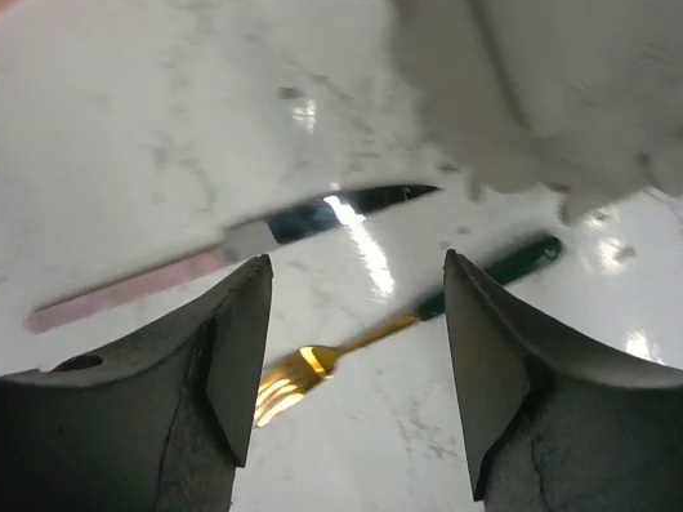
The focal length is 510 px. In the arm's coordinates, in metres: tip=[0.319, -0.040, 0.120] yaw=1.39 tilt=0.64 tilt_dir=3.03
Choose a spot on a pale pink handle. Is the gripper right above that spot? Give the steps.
Pale pink handle: at (204, 263)
Where the gripper would land: (370, 189)
Offset right in the picture ≈ -0.087 m
Offset up in the picture ≈ -0.038 m
Picture right, in the arm's axes = (cos(yaw), sin(yaw)) = (cos(1.39), sin(1.39)) = (0.180, 0.984)
Picture up, in the arm's axes = (-sin(yaw), cos(yaw)) = (-0.984, 0.180)
Move = offset right * picture right + offset up * picture up = -0.087 * (0.180, 0.984) + (-0.038) * (-0.984, 0.180) = (0.022, -0.092) m
Target = tip + move = (0.319, -0.040) + (0.022, -0.092) = (0.341, -0.132) m
Distance to move = sqrt(0.022^2 + (-0.092)^2) = 0.095 m
Lined up (within 0.02 m)? 0.095 >= 0.02, so no
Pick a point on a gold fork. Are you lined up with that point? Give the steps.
Gold fork: at (312, 364)
Where the gripper would land: (370, 189)
Offset right in the picture ≈ -0.033 m
Offset up in the picture ≈ -0.102 m
Picture right, in the arm's axes = (cos(yaw), sin(yaw)) = (cos(1.39), sin(1.39)) = (0.180, 0.984)
Picture up, in the arm's axes = (-sin(yaw), cos(yaw)) = (-0.984, 0.180)
Move = offset right * picture right + offset up * picture up = -0.033 * (0.180, 0.984) + (-0.102) * (-0.984, 0.180) = (0.094, -0.051) m
Target = tip + move = (0.319, -0.040) + (0.094, -0.051) = (0.413, -0.091) m
Distance to move = sqrt(0.094^2 + (-0.051)^2) = 0.107 m
Lined up (within 0.02 m)? 0.107 >= 0.02, so no
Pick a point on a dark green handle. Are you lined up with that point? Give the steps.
Dark green handle: at (541, 253)
Where the gripper would land: (370, 189)
Offset right in the picture ≈ 0.086 m
Offset up in the picture ≈ -0.033 m
Picture right, in the arm's axes = (cos(yaw), sin(yaw)) = (cos(1.39), sin(1.39)) = (0.180, 0.984)
Picture up, in the arm's axes = (-sin(yaw), cos(yaw)) = (-0.984, 0.180)
Move = offset right * picture right + offset up * picture up = 0.086 * (0.180, 0.984) + (-0.033) * (-0.984, 0.180) = (0.048, 0.079) m
Target = tip + move = (0.319, -0.040) + (0.048, 0.079) = (0.367, 0.039) m
Distance to move = sqrt(0.048^2 + 0.079^2) = 0.092 m
Lined up (within 0.02 m)? 0.092 >= 0.02, so no
